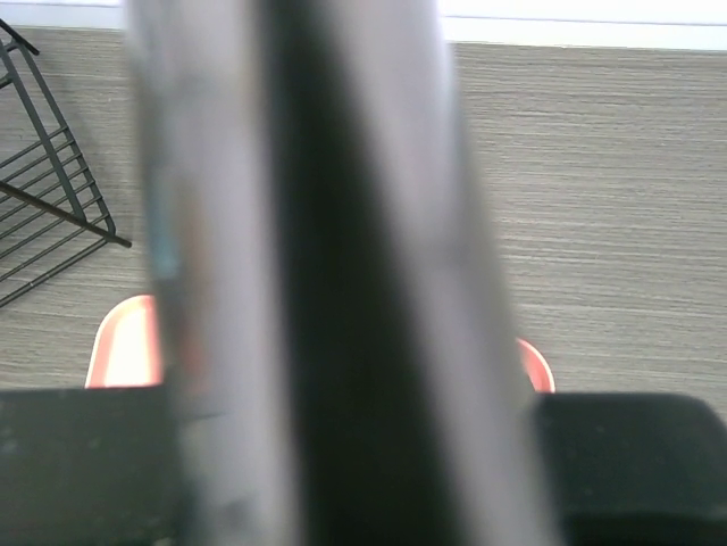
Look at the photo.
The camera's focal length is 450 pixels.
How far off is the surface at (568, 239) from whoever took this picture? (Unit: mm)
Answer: 307
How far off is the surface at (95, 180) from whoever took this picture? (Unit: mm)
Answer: 339
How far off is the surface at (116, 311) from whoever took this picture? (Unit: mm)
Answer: 309
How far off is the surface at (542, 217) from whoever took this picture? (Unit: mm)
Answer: 311
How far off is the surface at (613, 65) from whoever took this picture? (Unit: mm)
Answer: 331
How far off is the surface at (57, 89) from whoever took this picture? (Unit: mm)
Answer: 357
